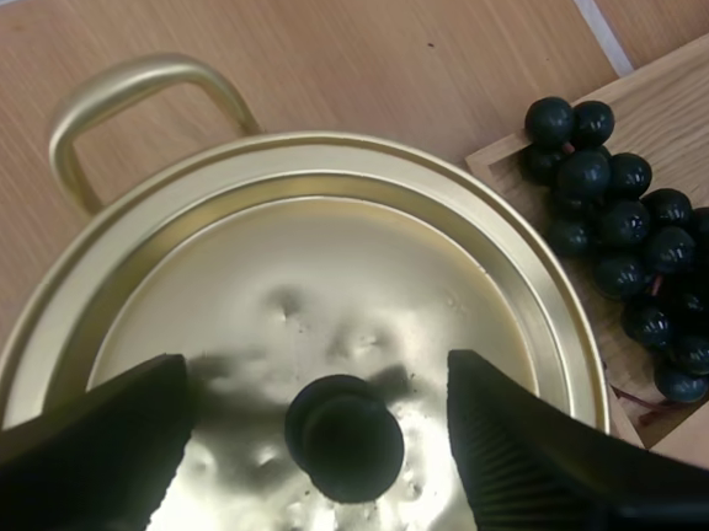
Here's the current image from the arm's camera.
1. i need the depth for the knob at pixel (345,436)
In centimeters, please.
10.7 centimetres
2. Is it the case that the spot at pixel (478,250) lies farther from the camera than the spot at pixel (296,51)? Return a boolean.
false
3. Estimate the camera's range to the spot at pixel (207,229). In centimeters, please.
14.0 centimetres
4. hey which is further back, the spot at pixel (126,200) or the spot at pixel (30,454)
the spot at pixel (126,200)
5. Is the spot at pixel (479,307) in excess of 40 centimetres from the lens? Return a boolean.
false
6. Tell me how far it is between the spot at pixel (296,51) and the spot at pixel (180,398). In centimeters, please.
16.9 centimetres
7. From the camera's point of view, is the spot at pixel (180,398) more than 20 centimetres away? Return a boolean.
false
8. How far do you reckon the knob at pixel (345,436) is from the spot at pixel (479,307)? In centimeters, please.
6.5 centimetres
